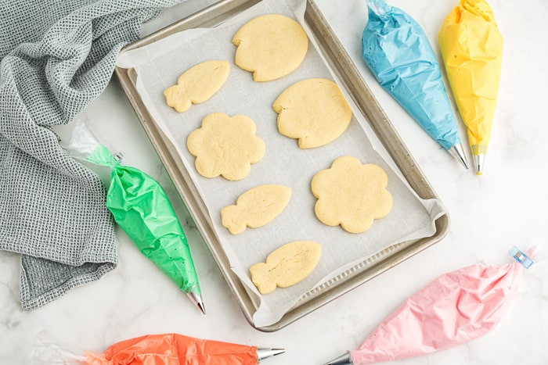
So how far away from us is the green piping bag at (142, 213) in this picture?
The camera's distance to the green piping bag at (142, 213) comes out to 1034 millimetres.

Please estimate how far the green piping bag at (142, 213) lies from point (149, 59).
The direct distance between the green piping bag at (142, 213) and point (149, 59) works out to 190 millimetres.

Taking depth into account, what's the distance between the unfrosted cookie at (351, 195) and the carrot-shaped sugar cookie at (286, 266)?
The carrot-shaped sugar cookie at (286, 266) lies at a distance from the unfrosted cookie at (351, 195) of about 113 millimetres.

How far away from the viewer does the carrot-shaped sugar cookie at (286, 266) sit?
The carrot-shaped sugar cookie at (286, 266) has a depth from the camera of 1032 millimetres.

Determine whether the unfrosted cookie at (351, 195) is located at a distance greater than 470 millimetres from the camera.
yes

